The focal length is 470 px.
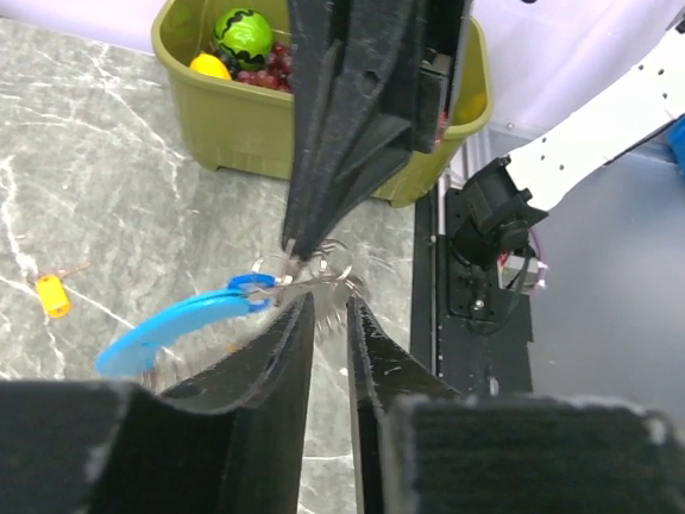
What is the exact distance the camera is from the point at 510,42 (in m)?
0.69

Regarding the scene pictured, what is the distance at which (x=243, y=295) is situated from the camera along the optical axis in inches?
8.41

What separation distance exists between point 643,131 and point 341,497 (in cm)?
44.5

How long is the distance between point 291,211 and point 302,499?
347mm

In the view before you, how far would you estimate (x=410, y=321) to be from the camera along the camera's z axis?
561mm

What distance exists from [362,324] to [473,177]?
445 millimetres

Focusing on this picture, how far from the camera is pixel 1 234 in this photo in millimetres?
508

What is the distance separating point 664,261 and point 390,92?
68.9 centimetres

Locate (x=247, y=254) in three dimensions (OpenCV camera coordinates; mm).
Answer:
(-113, -4, 559)

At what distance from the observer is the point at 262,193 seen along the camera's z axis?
60.8 centimetres

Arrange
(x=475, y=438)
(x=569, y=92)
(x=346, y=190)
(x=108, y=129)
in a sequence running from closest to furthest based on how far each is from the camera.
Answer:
(x=475, y=438)
(x=346, y=190)
(x=108, y=129)
(x=569, y=92)

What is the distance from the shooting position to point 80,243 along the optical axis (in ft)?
1.71

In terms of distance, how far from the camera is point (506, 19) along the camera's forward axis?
2.172ft

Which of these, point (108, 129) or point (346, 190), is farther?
point (108, 129)

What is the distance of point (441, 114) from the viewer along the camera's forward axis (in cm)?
20.8

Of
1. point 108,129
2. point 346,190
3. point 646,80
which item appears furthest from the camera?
point 108,129

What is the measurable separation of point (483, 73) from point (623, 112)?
19.1cm

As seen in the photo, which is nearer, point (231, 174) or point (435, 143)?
point (435, 143)

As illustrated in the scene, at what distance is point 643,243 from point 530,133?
0.25m

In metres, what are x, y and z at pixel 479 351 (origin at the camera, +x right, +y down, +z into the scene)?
(0.163, 0.112, 0.551)

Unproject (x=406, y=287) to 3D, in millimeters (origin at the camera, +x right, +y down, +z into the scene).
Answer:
(79, 38, 581)

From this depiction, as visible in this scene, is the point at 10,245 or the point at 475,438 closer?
the point at 475,438

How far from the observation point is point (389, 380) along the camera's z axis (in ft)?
0.27
